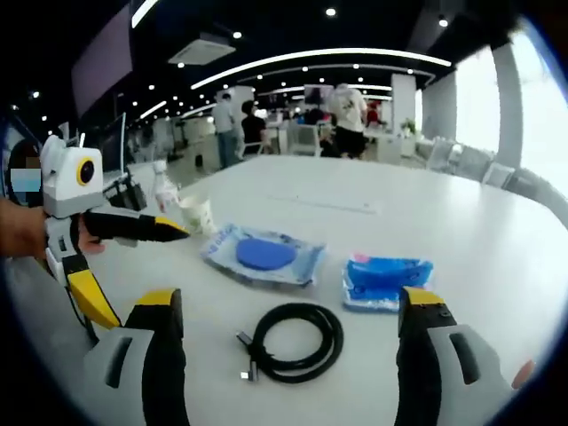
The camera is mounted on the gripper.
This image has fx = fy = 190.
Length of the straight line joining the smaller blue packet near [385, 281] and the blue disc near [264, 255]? 0.199 m
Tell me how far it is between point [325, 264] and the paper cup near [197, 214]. 0.267 m
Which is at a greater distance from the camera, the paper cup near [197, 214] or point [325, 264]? the paper cup near [197, 214]
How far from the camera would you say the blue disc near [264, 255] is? 0.313 m
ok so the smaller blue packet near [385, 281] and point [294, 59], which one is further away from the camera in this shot point [294, 59]
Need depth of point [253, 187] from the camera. 0.658 m
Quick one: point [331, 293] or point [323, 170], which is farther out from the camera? point [323, 170]
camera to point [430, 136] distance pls 3.682 m
